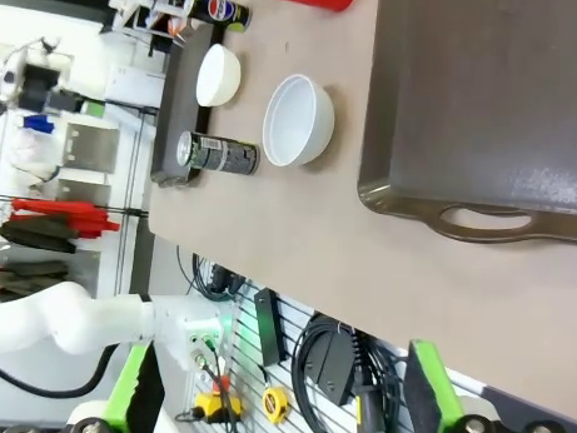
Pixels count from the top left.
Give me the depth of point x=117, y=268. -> approximately 395 cm
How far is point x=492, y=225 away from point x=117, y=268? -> approximately 403 cm
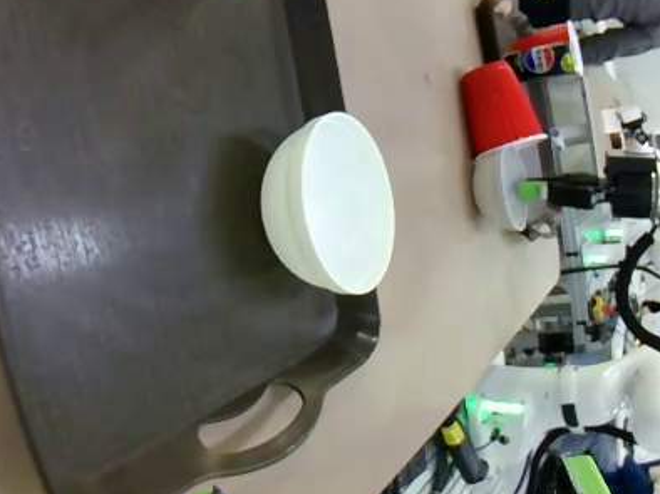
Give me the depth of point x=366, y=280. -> approximately 38 cm
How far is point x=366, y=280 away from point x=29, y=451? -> approximately 22 cm
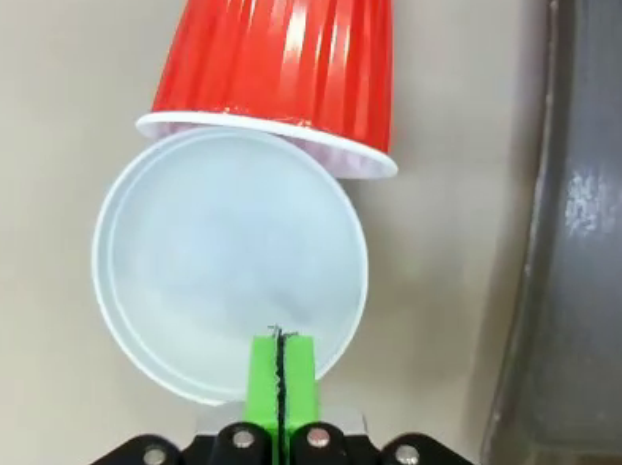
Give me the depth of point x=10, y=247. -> approximately 28 cm
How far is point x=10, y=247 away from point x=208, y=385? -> approximately 14 cm
